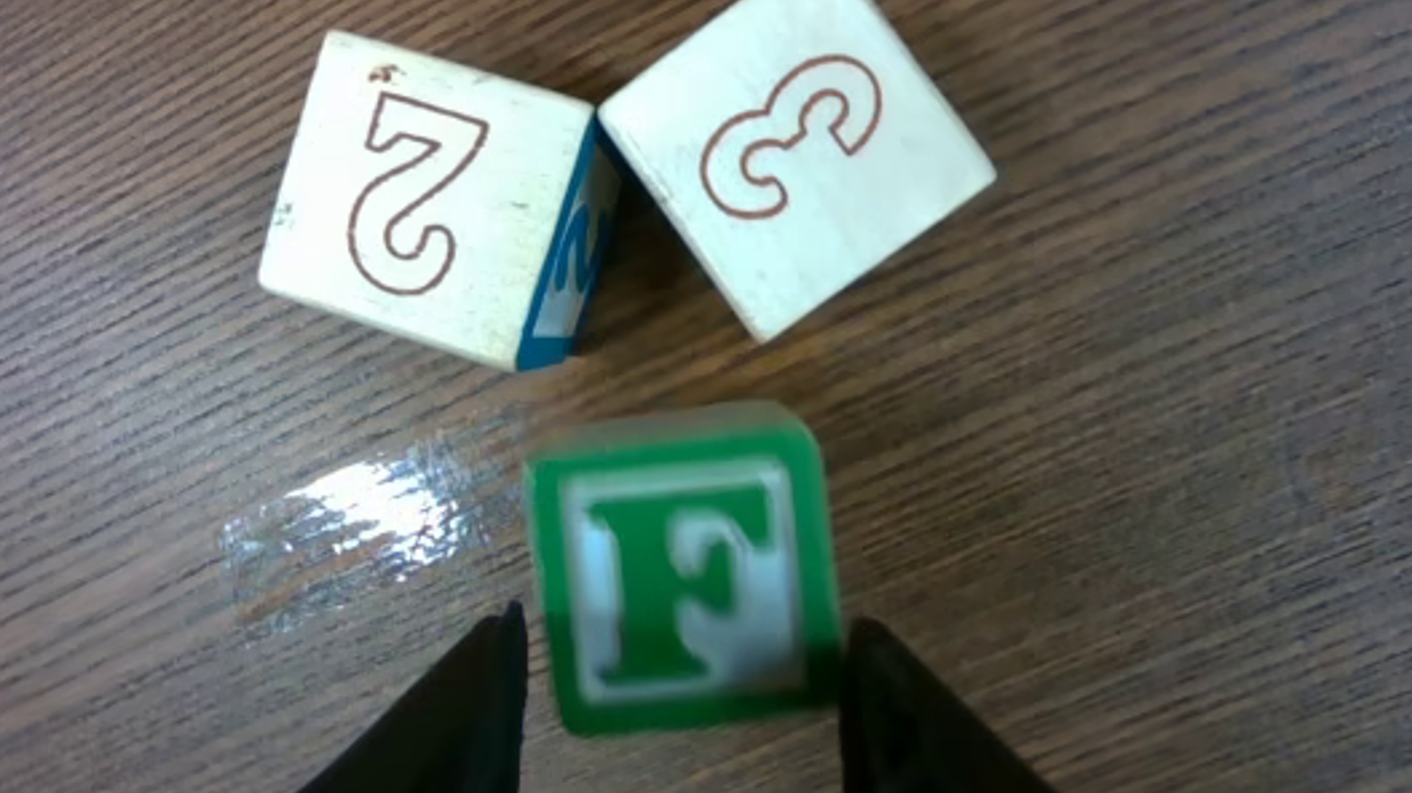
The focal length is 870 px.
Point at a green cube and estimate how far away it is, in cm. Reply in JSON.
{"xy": [681, 545], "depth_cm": 8.9}
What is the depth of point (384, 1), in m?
0.122
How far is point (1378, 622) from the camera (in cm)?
11.2
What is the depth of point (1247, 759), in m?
0.114
